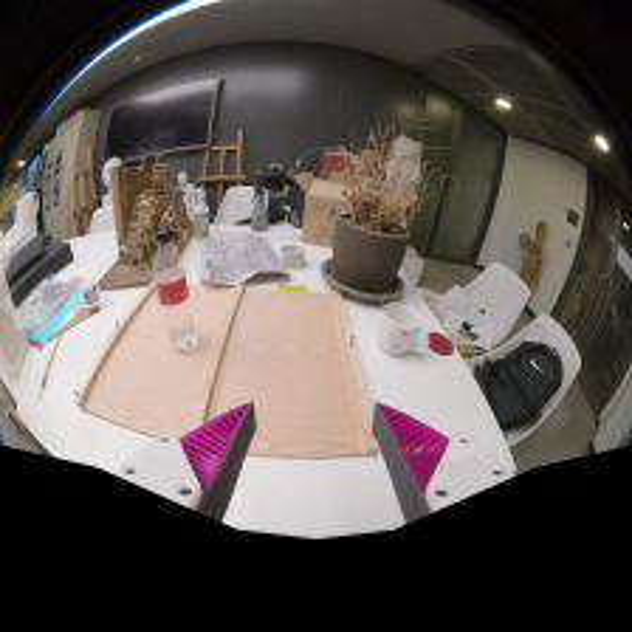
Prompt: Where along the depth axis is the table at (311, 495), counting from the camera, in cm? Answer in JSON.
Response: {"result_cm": 27.6}

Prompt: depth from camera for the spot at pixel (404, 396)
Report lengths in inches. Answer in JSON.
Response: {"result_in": 17.4}

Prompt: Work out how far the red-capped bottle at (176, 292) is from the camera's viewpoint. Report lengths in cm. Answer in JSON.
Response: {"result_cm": 36.7}

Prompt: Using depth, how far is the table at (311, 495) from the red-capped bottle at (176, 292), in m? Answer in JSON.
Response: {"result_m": 0.382}

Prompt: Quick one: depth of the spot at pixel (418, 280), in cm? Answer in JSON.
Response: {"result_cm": 268.5}

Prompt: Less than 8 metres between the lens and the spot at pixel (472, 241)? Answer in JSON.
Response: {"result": true}

